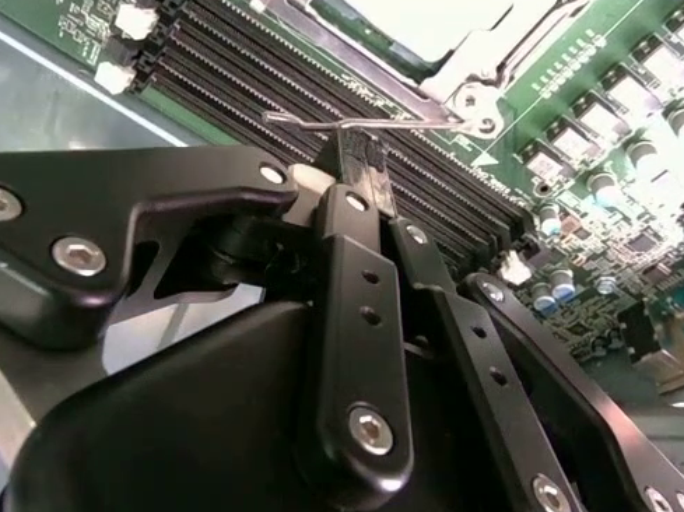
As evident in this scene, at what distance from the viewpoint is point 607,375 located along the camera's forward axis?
0.241 m

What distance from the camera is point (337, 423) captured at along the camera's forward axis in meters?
0.067

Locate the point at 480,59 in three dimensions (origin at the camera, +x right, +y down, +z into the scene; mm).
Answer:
(40, -57, 164)

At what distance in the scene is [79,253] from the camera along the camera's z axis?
72mm

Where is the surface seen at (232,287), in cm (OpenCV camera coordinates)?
(-2.3, 0.7, 11.4)

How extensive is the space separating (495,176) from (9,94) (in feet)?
0.524

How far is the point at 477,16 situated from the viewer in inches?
6.13

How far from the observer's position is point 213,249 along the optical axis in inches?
4.46

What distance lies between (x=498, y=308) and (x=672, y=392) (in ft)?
0.432

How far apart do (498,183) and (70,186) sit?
0.499 ft

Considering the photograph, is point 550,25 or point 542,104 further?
point 542,104

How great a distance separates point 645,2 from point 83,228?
157 millimetres

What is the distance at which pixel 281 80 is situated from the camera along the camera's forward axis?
179 millimetres

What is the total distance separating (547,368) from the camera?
0.114 m

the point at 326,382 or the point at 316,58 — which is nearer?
the point at 326,382

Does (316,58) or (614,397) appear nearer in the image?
(316,58)

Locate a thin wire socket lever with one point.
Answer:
[291,119]

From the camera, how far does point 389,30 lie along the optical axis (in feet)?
0.524
